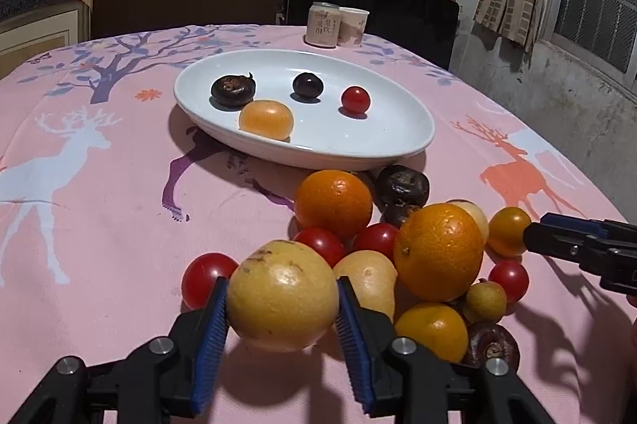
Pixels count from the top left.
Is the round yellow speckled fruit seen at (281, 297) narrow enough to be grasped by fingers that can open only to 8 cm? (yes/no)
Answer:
Yes
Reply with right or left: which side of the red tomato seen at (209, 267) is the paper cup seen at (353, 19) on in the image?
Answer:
Right
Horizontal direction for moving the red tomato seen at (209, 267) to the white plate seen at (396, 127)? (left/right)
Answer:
Right
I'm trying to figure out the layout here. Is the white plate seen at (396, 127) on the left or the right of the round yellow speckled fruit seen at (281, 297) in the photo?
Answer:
Right
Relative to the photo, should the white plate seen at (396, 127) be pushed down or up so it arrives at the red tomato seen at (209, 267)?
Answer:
Down
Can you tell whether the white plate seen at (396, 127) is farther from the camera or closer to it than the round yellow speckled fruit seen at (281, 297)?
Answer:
Farther
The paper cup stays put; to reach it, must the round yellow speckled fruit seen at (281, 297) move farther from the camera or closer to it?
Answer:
Farther
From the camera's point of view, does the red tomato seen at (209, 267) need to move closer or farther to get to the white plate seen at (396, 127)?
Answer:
Farther
